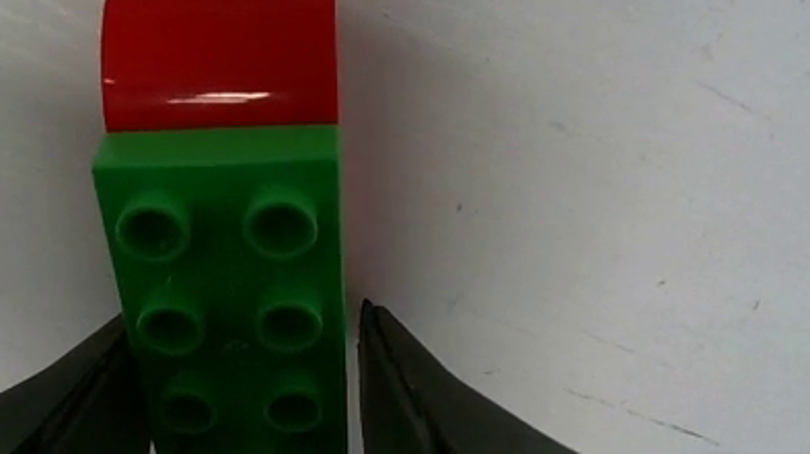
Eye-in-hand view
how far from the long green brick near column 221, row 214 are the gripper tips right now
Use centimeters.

5.1 cm from the fingertips.

